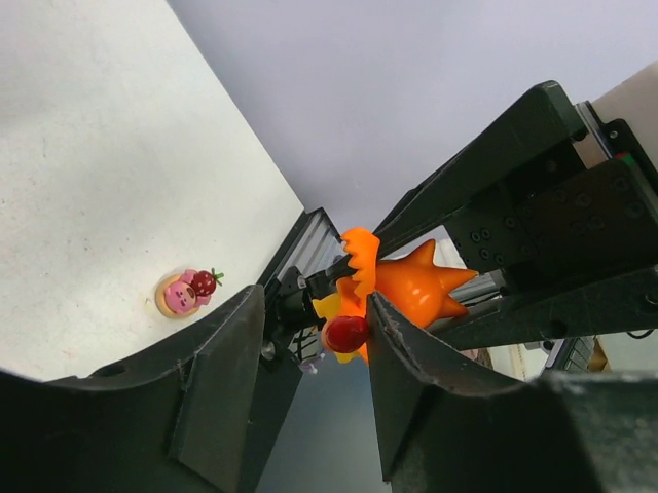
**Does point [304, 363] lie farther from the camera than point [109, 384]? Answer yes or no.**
yes

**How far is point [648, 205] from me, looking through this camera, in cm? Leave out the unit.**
13.6

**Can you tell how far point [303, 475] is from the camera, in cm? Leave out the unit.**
57.7

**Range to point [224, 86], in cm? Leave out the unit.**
78.4

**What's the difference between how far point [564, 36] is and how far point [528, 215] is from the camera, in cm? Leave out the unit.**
43.1

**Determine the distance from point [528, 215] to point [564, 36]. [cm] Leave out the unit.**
59.7

